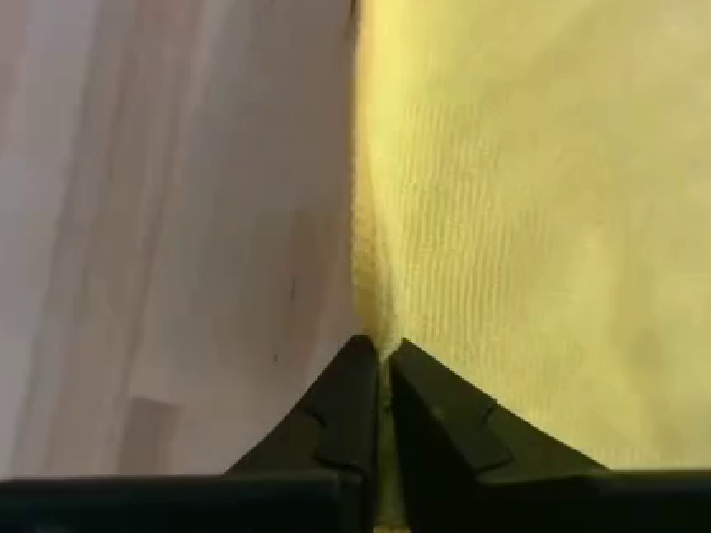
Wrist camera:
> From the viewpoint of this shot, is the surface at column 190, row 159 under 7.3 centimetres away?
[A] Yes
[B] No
[B] No
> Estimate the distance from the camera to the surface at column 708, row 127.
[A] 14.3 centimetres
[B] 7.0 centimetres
[A] 14.3 centimetres
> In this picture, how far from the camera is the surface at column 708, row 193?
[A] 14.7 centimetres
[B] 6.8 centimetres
[A] 14.7 centimetres
